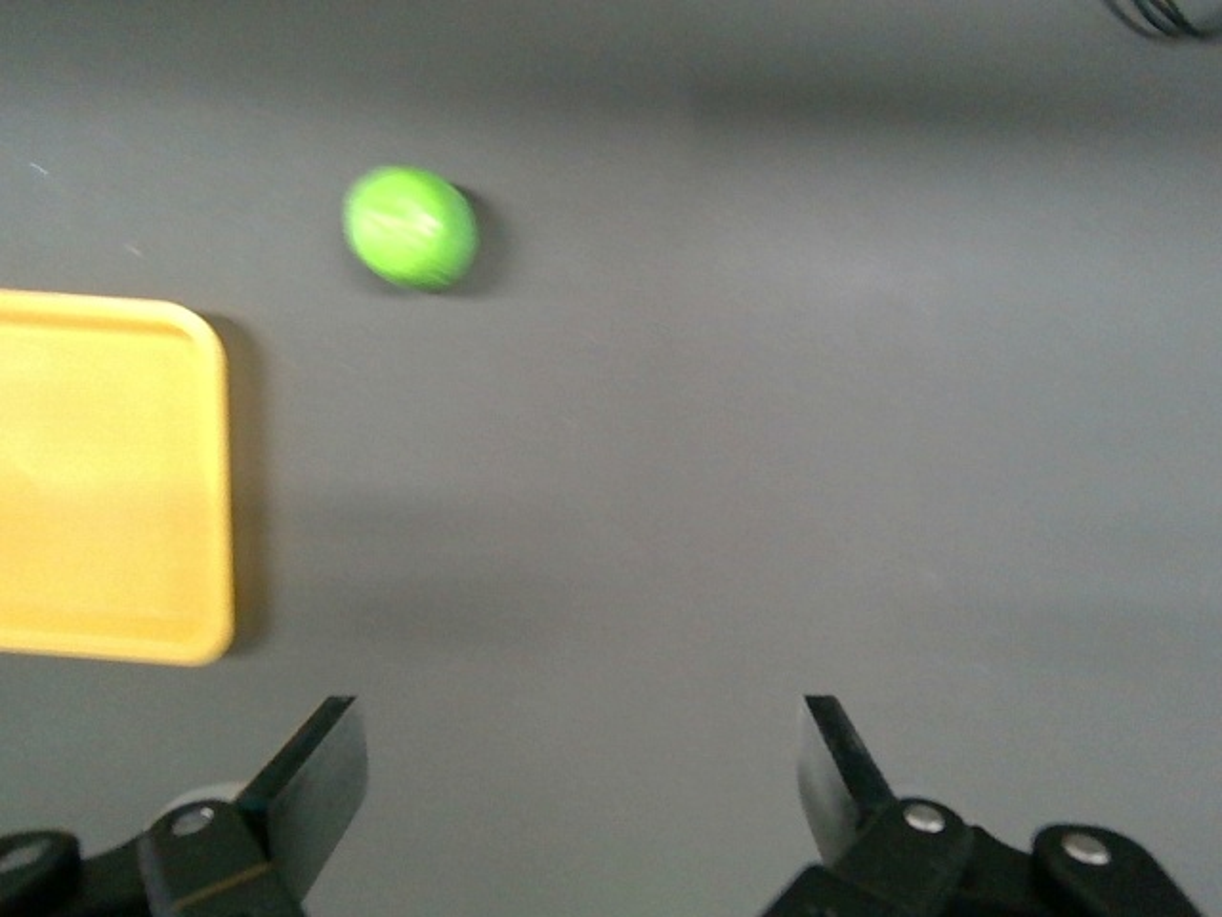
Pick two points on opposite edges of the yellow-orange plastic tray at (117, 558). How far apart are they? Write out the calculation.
True size: about 26.8 cm
Opposite edges: (116, 298), (116, 658)
Size in the image = 658 - 298 = 360 px
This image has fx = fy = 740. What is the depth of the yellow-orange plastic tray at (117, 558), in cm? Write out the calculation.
Distance from the camera = focal length * true size / size in the image = 740 * 26.8 / 360 = 55.1 cm
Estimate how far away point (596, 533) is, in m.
0.55
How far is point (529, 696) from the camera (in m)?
0.58
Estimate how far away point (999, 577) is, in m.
0.55
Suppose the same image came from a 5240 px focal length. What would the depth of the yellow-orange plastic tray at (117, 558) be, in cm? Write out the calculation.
Distance from the camera = focal length * true size / size in the image = 5240 * 26.8 / 360 = 390.1 cm
